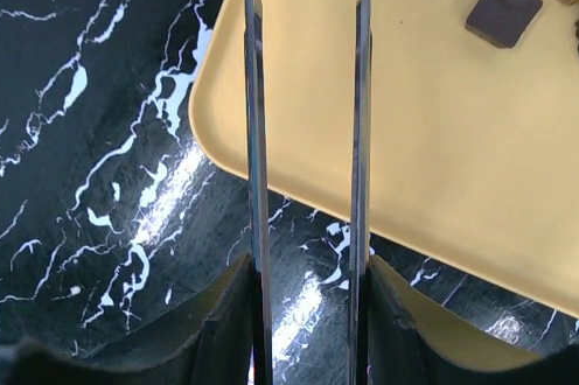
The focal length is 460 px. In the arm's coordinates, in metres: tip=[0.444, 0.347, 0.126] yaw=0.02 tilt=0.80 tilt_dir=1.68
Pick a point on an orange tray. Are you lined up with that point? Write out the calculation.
Orange tray: at (500, 176)
Spot straight below the gripper: (328, 224)
Error right in the picture ≈ 0.093 m
Error up in the picture ≈ 0.027 m
Picture right, in the arm's axes = (cos(yaw), sin(yaw)) = (cos(0.02), sin(0.02)) = (1.000, 0.020)
Picture up, in the arm's axes = (-sin(yaw), cos(yaw)) = (-0.020, 1.000)
Move = error right × picture right + error up × picture up = 0.093 × (1.000, 0.020) + 0.027 × (-0.020, 1.000) = (0.092, 0.029) m
Target = tip + move = (0.444, 0.347) + (0.092, 0.029) = (0.536, 0.376) m
Distance to move = √(0.092² + 0.029²) = 0.096 m
Lined up (within 0.02 m)? 0.096 ≥ 0.02, so no
